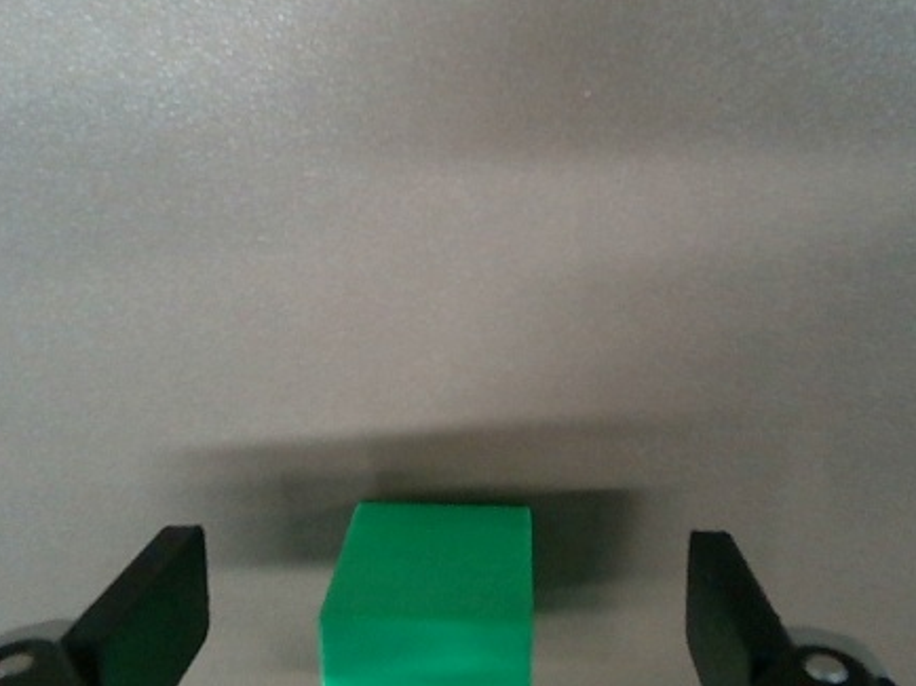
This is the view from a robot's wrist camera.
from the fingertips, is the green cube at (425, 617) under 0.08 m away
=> Yes
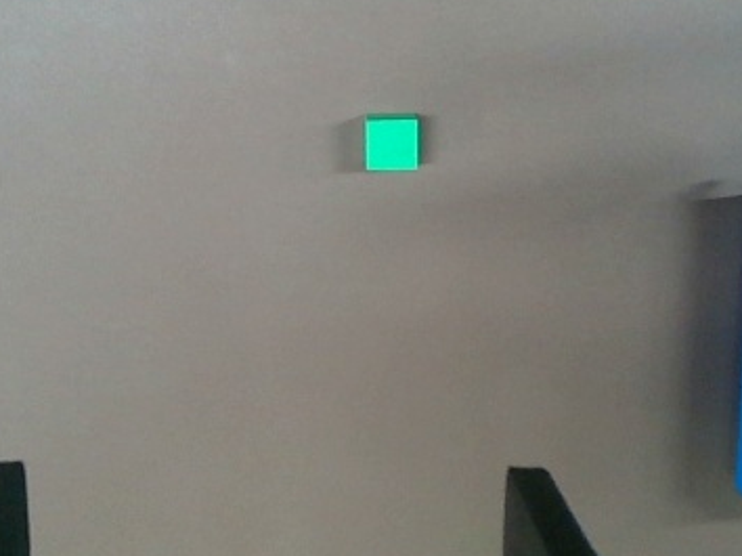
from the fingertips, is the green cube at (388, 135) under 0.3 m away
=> No
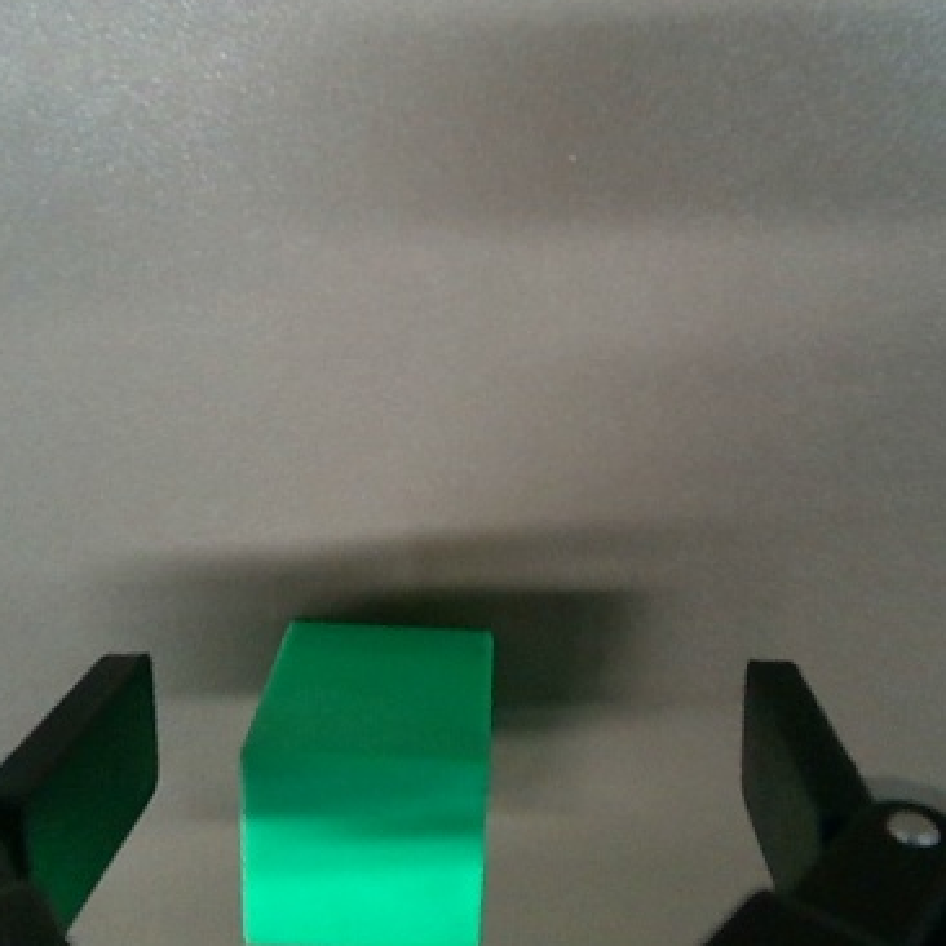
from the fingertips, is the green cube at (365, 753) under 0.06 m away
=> Yes
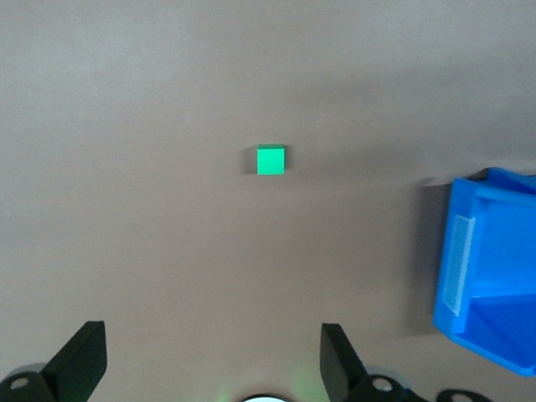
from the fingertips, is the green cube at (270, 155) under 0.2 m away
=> No
